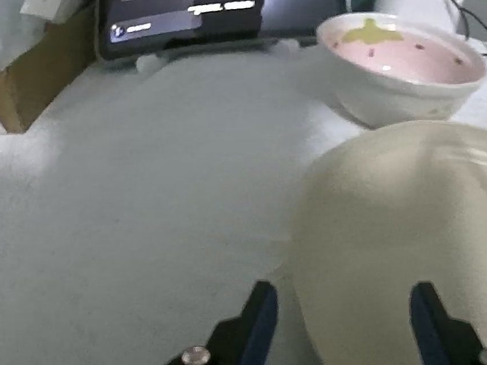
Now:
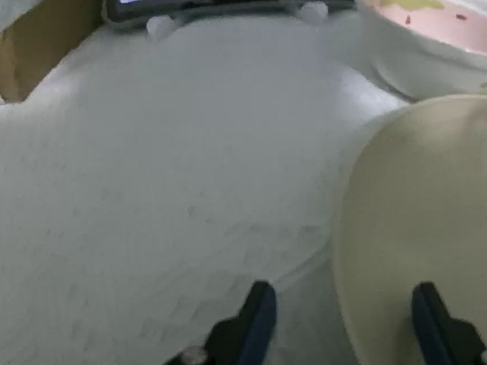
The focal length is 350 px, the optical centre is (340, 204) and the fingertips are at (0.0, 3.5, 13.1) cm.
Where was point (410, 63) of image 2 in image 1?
[366, 95]
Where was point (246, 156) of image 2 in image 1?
[224, 182]
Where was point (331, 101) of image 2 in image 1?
[299, 130]
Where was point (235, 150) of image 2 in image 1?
[214, 176]
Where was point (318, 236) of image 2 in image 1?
[285, 250]
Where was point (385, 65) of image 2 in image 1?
[345, 97]
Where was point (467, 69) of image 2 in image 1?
[418, 98]
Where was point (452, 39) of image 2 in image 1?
[408, 69]
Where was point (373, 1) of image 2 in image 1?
[336, 39]
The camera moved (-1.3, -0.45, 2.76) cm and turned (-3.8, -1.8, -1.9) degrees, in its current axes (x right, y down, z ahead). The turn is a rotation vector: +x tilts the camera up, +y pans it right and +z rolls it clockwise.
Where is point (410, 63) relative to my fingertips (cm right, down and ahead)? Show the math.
In image 1: (366, 95)
Lens distortion: too large to triangulate
Depth by eye ~ 17.0 cm
Right of the camera ~ 3.7 cm
Down from the camera ~ -7.4 cm
Offset = (right, down, depth) - fingertips = (3.7, -7.4, 17.0) - (0.0, 3.5, 13.1) = (3.7, -10.9, 3.9) cm
If I closed now, would that point be between the fingertips? no
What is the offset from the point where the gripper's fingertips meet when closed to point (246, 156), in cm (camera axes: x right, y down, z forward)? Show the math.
In image 1: (224, 182)
Lens distortion: small
With the camera's turn undone = (224, 182) rotated by (3.8, 1.8, 1.9) degrees = (237, 155)
Shift in x = 237 - 246 = -9 px, too small to triangulate
Depth by eye ~ 16.5 cm
Right of the camera = (x - centre x) * depth / focal length = (246 - 340) * 16.5 / 350 = -4.4 cm
Down from the camera = (y - centre y) * depth / focal length = (156 - 204) * 16.5 / 350 = -2.3 cm
Offset = (right, down, depth) - fingertips = (-4.4, -2.3, 16.5) - (0.0, 3.5, 13.1) = (-4.4, -5.8, 3.4) cm
If I closed now, would that point be between the fingertips? no
